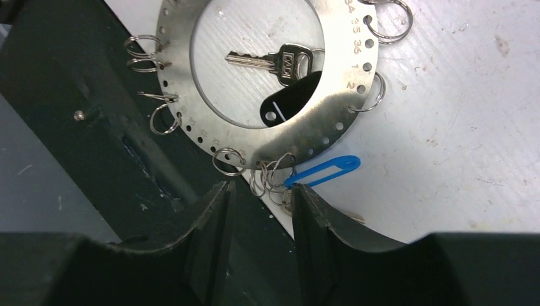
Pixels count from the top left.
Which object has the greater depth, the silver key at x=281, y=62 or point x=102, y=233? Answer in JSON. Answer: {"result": "point x=102, y=233"}
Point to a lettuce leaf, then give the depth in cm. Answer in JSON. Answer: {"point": null, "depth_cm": null}
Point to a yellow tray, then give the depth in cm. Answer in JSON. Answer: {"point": null, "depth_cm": null}
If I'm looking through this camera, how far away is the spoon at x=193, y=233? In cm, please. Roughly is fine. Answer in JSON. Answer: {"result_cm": null}
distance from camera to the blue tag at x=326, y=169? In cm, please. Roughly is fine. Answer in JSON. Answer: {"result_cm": 17}
